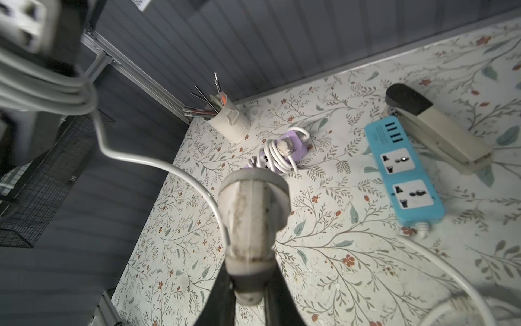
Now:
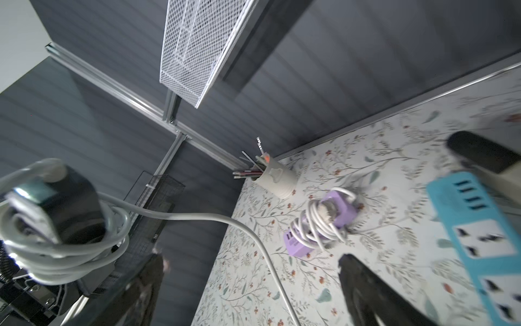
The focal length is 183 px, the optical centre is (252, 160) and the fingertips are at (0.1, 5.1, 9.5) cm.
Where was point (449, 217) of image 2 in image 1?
[378, 148]
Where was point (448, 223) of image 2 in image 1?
[377, 152]
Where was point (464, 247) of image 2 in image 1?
[385, 167]
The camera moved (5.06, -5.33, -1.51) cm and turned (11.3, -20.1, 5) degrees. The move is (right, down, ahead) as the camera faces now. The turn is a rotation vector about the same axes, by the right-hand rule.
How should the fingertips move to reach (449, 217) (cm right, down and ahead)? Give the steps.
Same point in image 1: (378, 148)
Lens distortion: small
Corrected for the turn = (378, 148) rotated by (-11.3, 20.1, -5) degrees = (509, 168)
Shift in x = 509 - 449 = 60 px
Pixels from centre = 509 - 252 = 257 px
Depth = (focal length * move right - pixels from centre * move ahead) / shift = (183 * 5.06 - 257 * (-1.51)) / 60 = (925.98 - (-388.07)) / 60 = 1314.05 / 60 = 21.9 cm
Right of the camera ≈ 23.7 cm
Down from the camera ≈ 6.4 cm
Offset = (right, down, depth) - fingertips = (23.7, 6.4, 21.9) - (0.1, 5.1, 9.5) = (23.6, 1.3, 12.4) cm
Would the fingertips close on that exact spot? no
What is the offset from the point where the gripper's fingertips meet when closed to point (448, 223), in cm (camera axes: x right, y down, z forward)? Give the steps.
Same point in image 1: (377, 152)
Lens distortion: small
Corrected for the turn = (377, 152) rotated by (-11.3, 20.1, -5) degrees = (509, 174)
Shift in x = 509 - 448 = 61 px
Pixels from centre = 509 - 252 = 257 px
Depth = (focal length * move right - pixels from centre * move ahead) / shift = (183 * 5.06 - 257 * (-1.51)) / 61 = (925.98 - (-388.07)) / 61 = 1314.05 / 61 = 21.5 cm
Right of the camera ≈ 23.2 cm
Down from the camera ≈ 7.0 cm
Offset = (right, down, depth) - fingertips = (23.2, 7.0, 21.5) - (0.1, 5.1, 9.5) = (23.1, 1.9, 12.0) cm
Would the fingertips close on that exact spot? no
